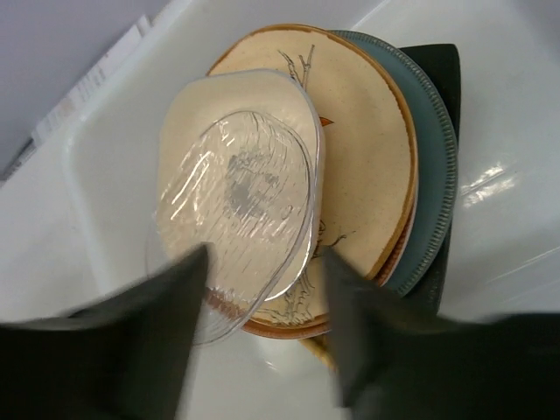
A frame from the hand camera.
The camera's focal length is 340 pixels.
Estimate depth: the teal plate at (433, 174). About 194 mm.
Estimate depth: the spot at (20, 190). About 597 mm.
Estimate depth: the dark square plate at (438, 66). About 203 mm.
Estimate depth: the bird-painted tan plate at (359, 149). About 198 mm.
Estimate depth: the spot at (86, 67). About 522 mm.
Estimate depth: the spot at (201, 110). About 225 mm.
